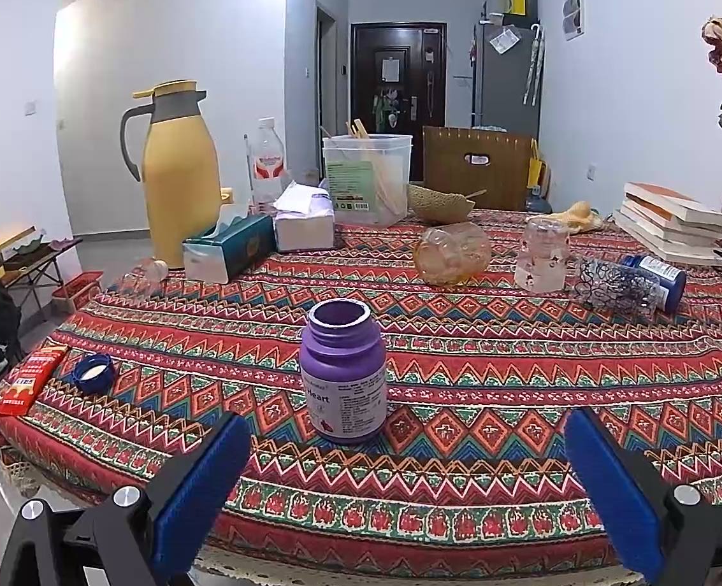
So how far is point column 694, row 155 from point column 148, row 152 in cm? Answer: 151.0 centimeters.
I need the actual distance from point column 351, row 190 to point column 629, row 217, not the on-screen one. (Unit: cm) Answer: 64.3 centimeters.
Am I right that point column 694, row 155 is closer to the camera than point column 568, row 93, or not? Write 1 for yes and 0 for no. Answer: 1
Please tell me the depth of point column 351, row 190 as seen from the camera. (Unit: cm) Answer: 74.6 centimeters.
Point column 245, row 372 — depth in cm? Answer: 36.6 centimeters.
